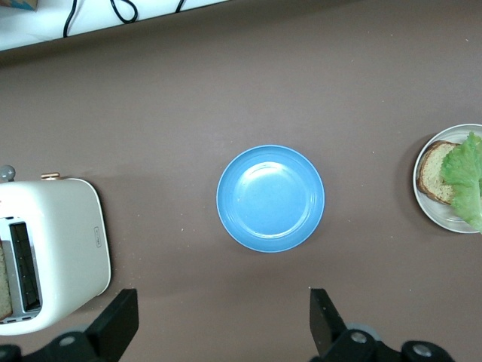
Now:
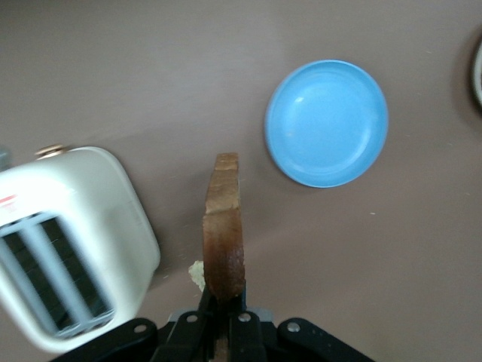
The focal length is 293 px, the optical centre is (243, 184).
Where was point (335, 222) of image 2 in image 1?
[271, 287]
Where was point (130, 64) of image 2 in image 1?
[127, 125]
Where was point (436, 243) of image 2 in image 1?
[373, 334]
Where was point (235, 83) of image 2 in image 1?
[202, 151]
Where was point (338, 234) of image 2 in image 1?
[273, 300]
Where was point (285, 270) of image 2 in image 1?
[219, 321]
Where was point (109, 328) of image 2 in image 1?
[35, 322]
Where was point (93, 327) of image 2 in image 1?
[23, 318]
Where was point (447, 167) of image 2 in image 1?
[388, 258]
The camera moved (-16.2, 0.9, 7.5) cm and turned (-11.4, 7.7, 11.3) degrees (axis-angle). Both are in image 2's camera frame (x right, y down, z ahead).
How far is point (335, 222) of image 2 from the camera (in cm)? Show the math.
Match in image 1: (271, 287)
Lens distortion: small
With the camera's turn undone = (271, 287) rotated by (11.4, -7.7, -11.3) degrees = (244, 222)
Disparity in x = 244 - 335 = -91 px
Pixels from centre = 244 - 243 = 1 px
Depth = (focal length × move right - pixels from centre × move ahead) / disparity = (293 × (-16.2) - 1 × 7.5) / (-91) = (-4746.6 - 7.5) / (-91) = -4754.1 / (-91) = 52.2 cm
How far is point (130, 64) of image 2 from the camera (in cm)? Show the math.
Match in image 1: (127, 125)
Lens distortion: small
With the camera's turn undone = (127, 125) rotated by (11.4, -7.7, -11.3) degrees = (53, 87)
Disparity in x = 53 - 130 = -77 px
Pixels from centre = 53 - 243 = -190 px
Depth = (focal length × move right - pixels from centre × move ahead) / disparity = (293 × (-16.2) - (-190) × 7.5) / (-77) = (-4746.6 - (-1425)) / (-77) = -3321.6 / (-77) = 43.1 cm
